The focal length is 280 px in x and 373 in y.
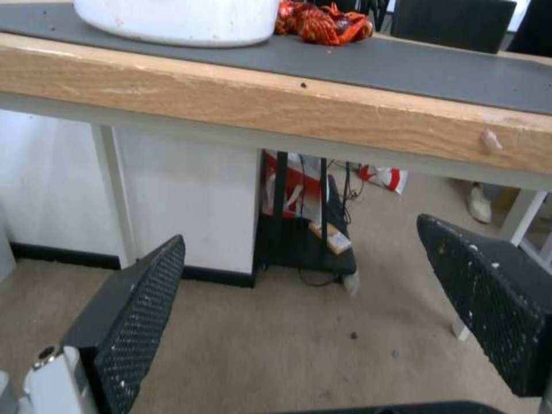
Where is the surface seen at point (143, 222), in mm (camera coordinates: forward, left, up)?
(1004, 475, -33)

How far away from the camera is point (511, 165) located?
0.177 metres

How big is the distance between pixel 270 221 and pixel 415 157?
1.092 meters

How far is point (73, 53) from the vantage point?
0.170 m

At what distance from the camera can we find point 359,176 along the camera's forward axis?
6.283ft

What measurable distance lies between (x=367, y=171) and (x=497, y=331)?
1.903 m

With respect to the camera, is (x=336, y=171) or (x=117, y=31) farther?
(x=336, y=171)

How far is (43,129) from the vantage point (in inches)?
35.03

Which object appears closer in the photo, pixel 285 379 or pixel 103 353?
pixel 103 353

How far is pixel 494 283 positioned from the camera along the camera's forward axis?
0.256ft

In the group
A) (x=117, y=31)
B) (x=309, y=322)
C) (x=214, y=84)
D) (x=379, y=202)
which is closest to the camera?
(x=214, y=84)

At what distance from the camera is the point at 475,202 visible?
1697mm

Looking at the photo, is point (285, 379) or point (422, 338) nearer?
point (285, 379)

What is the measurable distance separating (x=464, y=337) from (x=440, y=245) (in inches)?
47.76

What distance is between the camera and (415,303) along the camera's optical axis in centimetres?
116.3

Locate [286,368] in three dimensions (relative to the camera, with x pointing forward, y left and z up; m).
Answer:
(0.907, -0.033, -0.383)

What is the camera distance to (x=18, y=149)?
36.17 inches

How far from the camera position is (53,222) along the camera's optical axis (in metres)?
1.026

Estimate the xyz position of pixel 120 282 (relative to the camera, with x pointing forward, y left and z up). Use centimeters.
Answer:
(8.7, 4.8, -1.7)

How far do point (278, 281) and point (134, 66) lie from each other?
1.043 metres

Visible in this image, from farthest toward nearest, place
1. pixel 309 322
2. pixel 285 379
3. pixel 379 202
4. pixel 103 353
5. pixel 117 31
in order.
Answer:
pixel 379 202 → pixel 309 322 → pixel 285 379 → pixel 117 31 → pixel 103 353

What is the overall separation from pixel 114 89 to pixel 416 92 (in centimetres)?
19.9

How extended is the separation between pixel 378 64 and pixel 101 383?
0.937 ft
